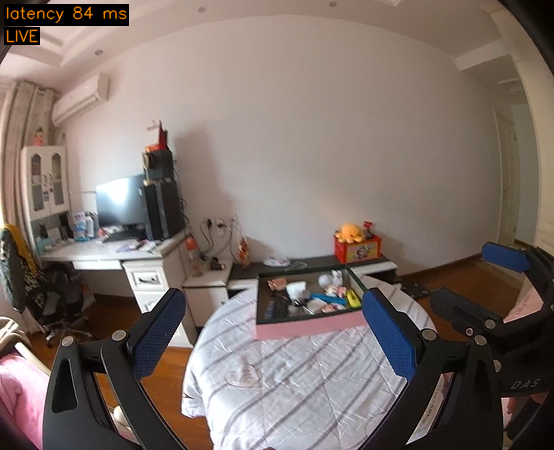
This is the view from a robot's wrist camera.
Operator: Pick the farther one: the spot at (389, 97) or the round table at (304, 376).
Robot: It's the spot at (389, 97).
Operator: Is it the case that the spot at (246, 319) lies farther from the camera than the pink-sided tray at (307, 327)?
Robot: yes
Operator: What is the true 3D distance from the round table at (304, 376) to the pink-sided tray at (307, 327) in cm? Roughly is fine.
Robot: Just about 12 cm.
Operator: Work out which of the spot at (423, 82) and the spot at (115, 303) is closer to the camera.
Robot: The spot at (423, 82).
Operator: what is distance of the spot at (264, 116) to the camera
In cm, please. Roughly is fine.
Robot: The spot at (264, 116) sits about 141 cm away.
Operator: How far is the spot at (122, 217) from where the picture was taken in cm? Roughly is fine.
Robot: The camera is 136 cm from the spot at (122, 217).
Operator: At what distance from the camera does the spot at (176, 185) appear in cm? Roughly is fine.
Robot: Around 140 cm.
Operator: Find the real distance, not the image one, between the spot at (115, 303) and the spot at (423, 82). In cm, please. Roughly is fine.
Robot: Somewhere around 390 cm.
